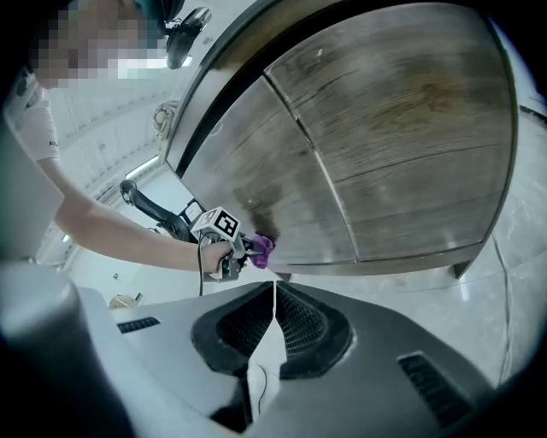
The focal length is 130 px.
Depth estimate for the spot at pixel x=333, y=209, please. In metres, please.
0.235 m.
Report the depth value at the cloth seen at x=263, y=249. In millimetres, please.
381 mm, roughly.
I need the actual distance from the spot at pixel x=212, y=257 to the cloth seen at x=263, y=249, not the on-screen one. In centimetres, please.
They're about 16.4 cm apart.
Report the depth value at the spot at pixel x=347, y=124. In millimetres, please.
Approximately 134 mm.
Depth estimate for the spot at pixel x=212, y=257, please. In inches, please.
Around 9.8 in.
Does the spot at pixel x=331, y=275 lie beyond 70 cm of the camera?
No
